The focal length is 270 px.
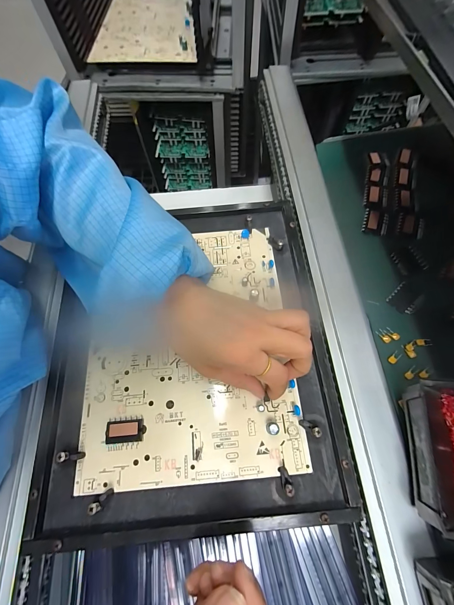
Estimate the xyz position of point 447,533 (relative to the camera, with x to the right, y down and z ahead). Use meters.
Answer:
(0.146, 0.153, 0.177)

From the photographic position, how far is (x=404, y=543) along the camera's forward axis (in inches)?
8.03

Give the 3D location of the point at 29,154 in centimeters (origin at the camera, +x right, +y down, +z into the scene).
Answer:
(-15.0, -11.2, 20.3)

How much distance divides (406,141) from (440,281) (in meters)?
0.203

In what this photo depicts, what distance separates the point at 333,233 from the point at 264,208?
90mm

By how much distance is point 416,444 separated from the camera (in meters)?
0.211

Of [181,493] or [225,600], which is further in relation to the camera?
[181,493]

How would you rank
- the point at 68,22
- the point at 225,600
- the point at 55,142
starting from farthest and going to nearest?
the point at 68,22, the point at 55,142, the point at 225,600

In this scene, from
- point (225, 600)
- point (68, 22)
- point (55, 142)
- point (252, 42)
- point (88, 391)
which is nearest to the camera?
point (225, 600)

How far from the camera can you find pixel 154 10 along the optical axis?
0.573 meters

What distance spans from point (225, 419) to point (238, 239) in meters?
0.204

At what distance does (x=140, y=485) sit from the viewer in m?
0.231

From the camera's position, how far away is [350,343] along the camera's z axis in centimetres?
26.9

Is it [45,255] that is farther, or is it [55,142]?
[45,255]

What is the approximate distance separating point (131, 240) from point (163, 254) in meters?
0.025

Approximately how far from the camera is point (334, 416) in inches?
9.47

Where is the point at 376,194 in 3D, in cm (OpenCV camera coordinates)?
(18.7, -13.5, 33.4)

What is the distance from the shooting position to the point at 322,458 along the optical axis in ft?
0.776

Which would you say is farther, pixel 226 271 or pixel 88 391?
pixel 226 271

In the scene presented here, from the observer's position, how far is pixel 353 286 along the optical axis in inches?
11.66

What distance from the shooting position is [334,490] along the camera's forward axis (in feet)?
0.746

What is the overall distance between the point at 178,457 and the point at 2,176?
261mm

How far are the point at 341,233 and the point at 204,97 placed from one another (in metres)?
0.401
